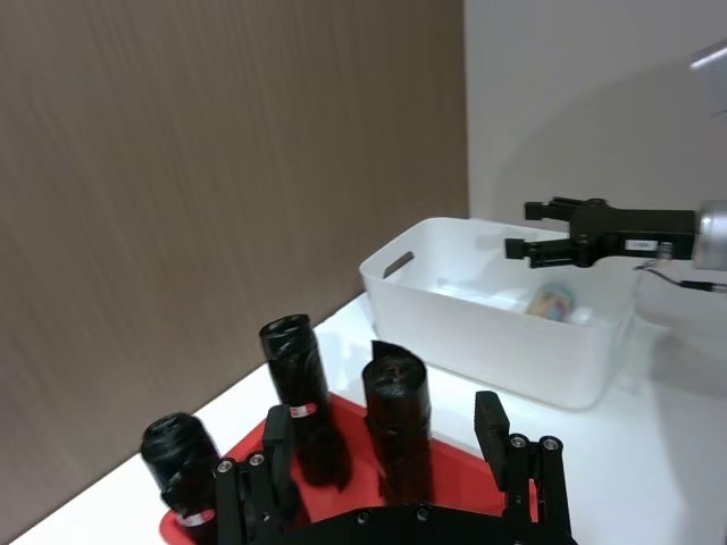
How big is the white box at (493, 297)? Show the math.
True span ≈ 29.8 cm
Edges: (370, 258), (619, 338)
Span in the image = √((619 − 370)² + (338 − 258)²) = 262 px
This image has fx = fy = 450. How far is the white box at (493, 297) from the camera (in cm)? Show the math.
Distance from the camera = focal length × true span ÷ span in the image = 450 × 29.8 ÷ 262 = 51.2 cm
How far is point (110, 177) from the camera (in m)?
0.420
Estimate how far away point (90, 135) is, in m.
0.400
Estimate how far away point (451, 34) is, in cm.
76.9
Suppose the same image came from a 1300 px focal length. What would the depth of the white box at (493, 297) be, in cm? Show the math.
Distance from the camera = focal length × true span ÷ span in the image = 1300 × 29.8 ÷ 262 = 147.9 cm
